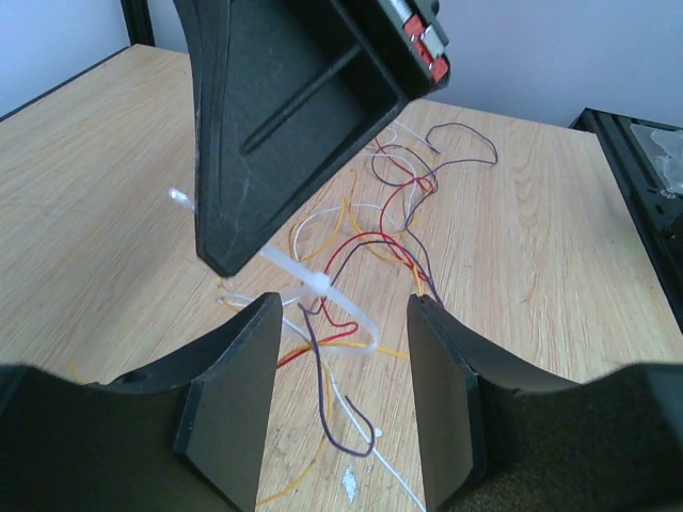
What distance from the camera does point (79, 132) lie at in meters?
0.458

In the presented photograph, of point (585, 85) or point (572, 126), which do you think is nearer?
point (585, 85)

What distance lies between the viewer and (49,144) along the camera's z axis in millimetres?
438

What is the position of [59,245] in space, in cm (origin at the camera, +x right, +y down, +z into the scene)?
(-23.4, -0.9, 34.2)

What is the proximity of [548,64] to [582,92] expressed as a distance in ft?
0.233

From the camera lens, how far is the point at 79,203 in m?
0.381

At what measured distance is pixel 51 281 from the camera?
317 millimetres

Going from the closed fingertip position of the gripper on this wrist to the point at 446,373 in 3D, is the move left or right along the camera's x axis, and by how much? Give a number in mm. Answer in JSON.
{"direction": "right", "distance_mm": 28}

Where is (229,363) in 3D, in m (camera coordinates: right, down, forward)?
(-0.022, 0.021, 0.083)

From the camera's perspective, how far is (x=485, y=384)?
0.224 ft

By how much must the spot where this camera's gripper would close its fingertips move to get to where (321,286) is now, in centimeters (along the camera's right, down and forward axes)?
(-1.0, 0.6, 19.2)

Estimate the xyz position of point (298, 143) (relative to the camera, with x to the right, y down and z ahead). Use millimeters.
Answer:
(-14, -36, 132)

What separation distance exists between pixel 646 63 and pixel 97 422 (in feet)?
2.497

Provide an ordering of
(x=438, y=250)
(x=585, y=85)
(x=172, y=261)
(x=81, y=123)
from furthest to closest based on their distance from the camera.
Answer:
(x=585, y=85)
(x=81, y=123)
(x=438, y=250)
(x=172, y=261)

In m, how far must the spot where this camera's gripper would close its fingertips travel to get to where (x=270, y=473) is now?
0.144

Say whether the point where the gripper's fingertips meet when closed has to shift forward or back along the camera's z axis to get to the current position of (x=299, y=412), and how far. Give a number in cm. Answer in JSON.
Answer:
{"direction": "forward", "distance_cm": 11.7}

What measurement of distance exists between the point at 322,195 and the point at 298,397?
0.709 ft

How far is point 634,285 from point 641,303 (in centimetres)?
2.2

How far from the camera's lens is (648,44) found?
1.855ft

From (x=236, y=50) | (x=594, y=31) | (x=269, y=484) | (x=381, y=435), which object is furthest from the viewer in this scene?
(x=594, y=31)

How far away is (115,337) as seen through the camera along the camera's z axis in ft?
0.951

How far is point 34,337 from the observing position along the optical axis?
282 millimetres

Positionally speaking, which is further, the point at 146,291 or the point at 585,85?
the point at 585,85

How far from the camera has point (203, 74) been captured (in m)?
0.123

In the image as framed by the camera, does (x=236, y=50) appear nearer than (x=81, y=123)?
Yes

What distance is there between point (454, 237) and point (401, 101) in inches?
11.15

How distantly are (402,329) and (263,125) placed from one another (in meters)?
0.228
